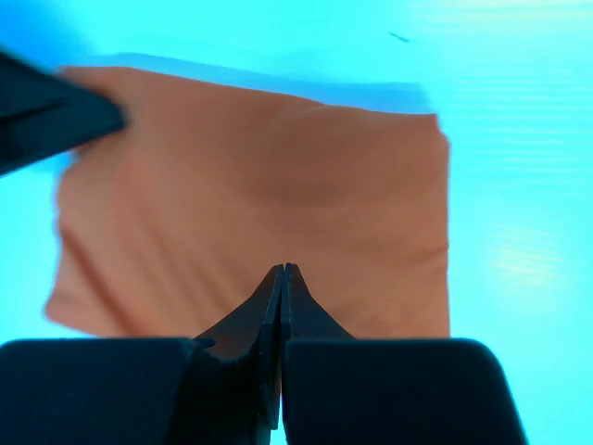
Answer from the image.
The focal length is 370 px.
Camera-to-spot at x=374, y=298 range?
Answer:
From the lens, the spot at x=374, y=298 is about 22.3 centimetres away.
Out of the spot at x=36, y=273 and the spot at x=452, y=147, which one is the farther away?
Answer:
Between the spot at x=36, y=273 and the spot at x=452, y=147, the object deeper in the scene is the spot at x=36, y=273.
Quick sanity check: the spot at x=392, y=61 more than 36 centimetres out from the camera? Answer yes or no.
Answer:
no
